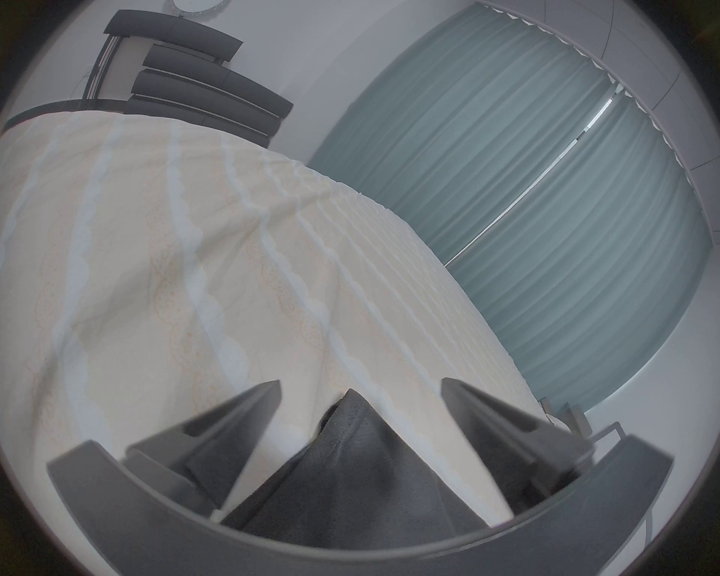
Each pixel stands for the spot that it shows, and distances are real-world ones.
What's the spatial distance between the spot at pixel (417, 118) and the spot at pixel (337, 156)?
around 798 mm
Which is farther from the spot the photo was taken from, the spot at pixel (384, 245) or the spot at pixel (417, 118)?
the spot at pixel (417, 118)
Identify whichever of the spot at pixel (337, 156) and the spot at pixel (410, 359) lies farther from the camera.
the spot at pixel (337, 156)
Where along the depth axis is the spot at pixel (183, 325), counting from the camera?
around 78 mm
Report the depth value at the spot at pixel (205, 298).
around 95 mm
